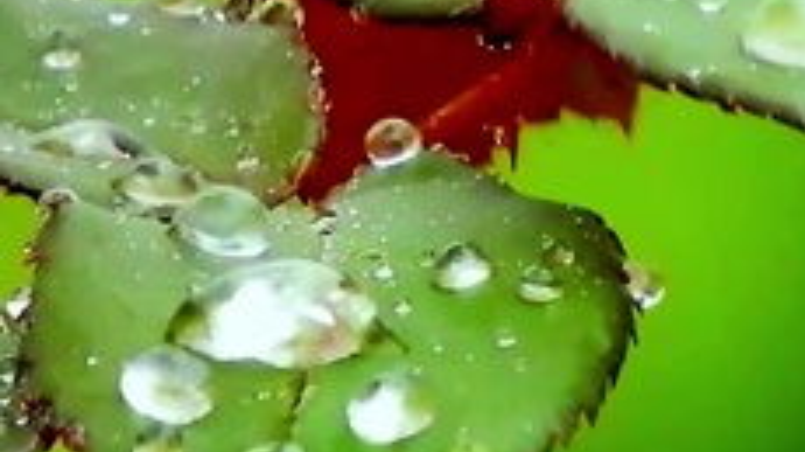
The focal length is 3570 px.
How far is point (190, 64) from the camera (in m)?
0.15
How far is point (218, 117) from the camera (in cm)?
14.8
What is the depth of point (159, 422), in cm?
12.8
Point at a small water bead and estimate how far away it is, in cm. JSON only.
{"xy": [278, 317], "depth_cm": 13.1}
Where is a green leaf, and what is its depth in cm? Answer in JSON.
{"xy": [323, 345], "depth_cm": 13.0}
